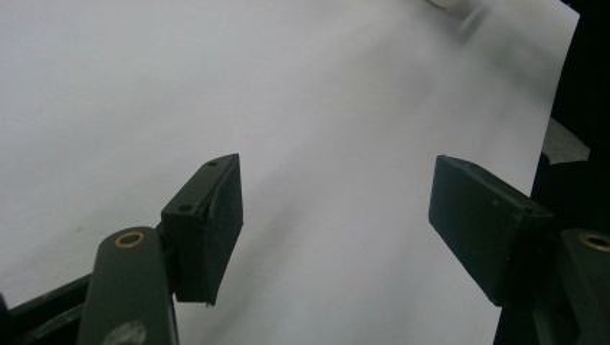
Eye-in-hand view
Which of these is closer to the viewer: the point at column 508, row 137 or the point at column 17, row 132?
1. the point at column 508, row 137 2. the point at column 17, row 132
2

Which of these is closer to the viewer: the point at column 330, row 295 or the point at column 551, row 183?
1. the point at column 330, row 295 2. the point at column 551, row 183
1

Which of these is closer to the viewer: the point at column 252, row 108 or the point at column 373, row 43?
1. the point at column 252, row 108 2. the point at column 373, row 43
1

